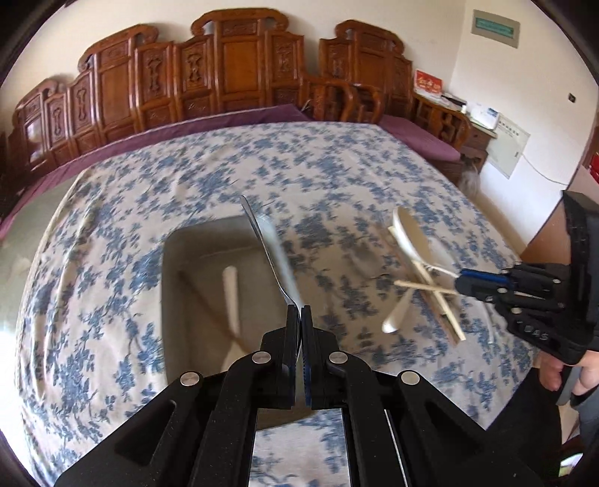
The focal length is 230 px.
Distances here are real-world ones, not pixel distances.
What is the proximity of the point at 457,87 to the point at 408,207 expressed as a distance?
1.962 metres

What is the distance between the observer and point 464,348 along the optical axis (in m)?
0.217

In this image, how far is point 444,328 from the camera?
235 mm

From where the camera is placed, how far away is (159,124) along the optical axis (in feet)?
3.020

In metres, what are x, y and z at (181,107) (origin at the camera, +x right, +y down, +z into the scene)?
(-0.620, -0.775, 0.913)

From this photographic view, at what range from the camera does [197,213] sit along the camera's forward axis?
1.070ft

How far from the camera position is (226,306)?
0.773 feet

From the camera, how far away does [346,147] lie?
1.728 ft

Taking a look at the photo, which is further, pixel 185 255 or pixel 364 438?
pixel 185 255

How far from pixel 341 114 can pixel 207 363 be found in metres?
0.934

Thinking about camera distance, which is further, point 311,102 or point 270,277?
point 311,102

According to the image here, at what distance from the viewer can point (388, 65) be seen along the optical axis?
104.8 cm

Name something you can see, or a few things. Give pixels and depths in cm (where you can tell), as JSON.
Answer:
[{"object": "grey bin", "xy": [176, 247], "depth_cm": 23.4}, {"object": "metal utensil", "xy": [252, 218]}]

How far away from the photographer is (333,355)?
0.081 meters

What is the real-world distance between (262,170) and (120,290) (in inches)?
12.62

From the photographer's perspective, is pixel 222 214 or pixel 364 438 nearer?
pixel 364 438

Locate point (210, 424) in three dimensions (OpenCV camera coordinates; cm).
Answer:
(-2.5, 4.7, 4.8)

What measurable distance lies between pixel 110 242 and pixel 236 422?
1.202ft
